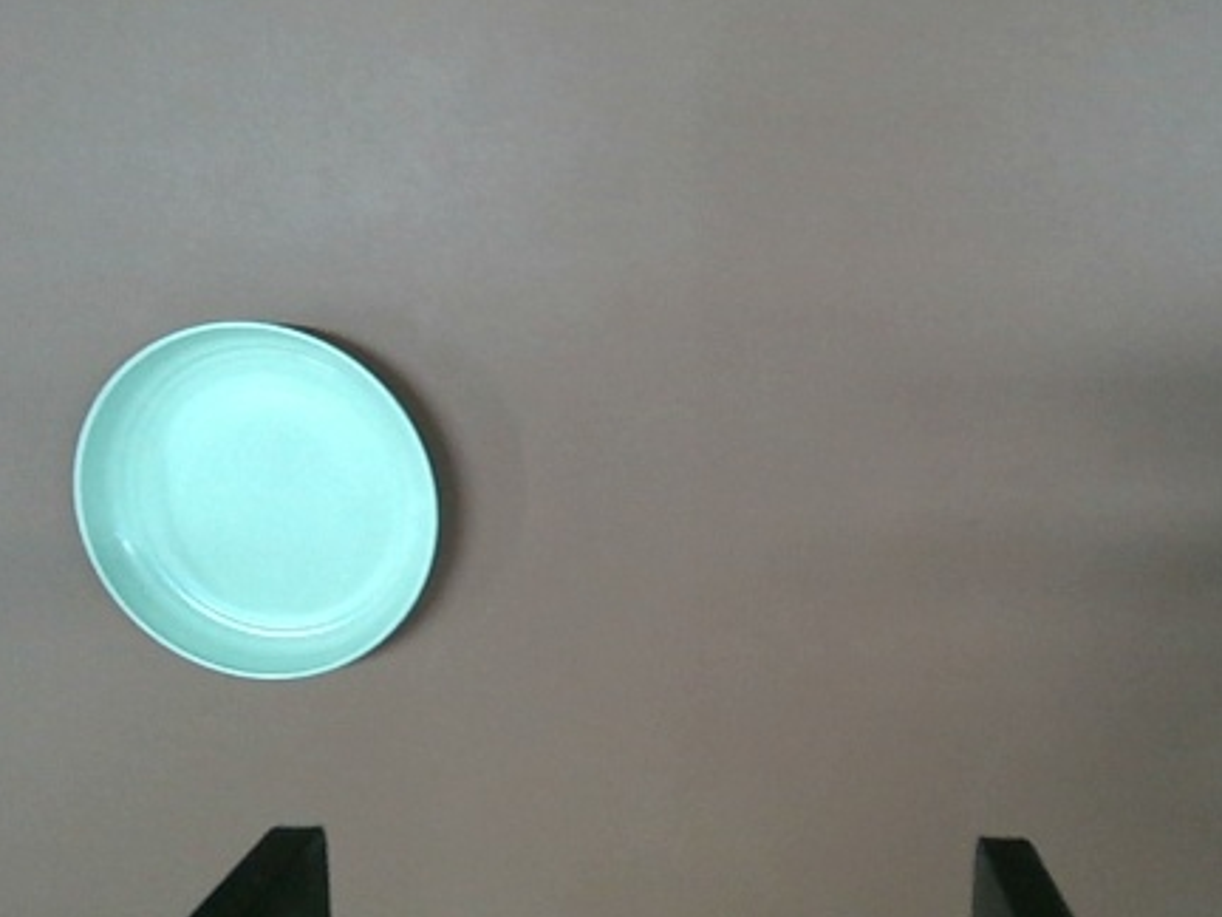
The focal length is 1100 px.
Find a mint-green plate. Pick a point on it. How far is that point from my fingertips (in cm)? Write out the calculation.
Where the fingertips would meet: pixel (652, 891), depth ≈ 16.4 cm
Mint-green plate: pixel (250, 479), depth ≈ 61.2 cm
Forward = object depth − fingertip depth = 61.2 − 16.4 = 44.8 cm
Right of the fingertips ≈ -25.3 cm
Down from the fingertips ≈ -6.0 cm
Distance = √(forward² + right² + down²) = √(44.8² + (-25.3)² + (-6.0)²) = 51.8 cm
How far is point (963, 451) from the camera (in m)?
0.603
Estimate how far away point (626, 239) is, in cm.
58.4
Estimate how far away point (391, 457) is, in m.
0.604
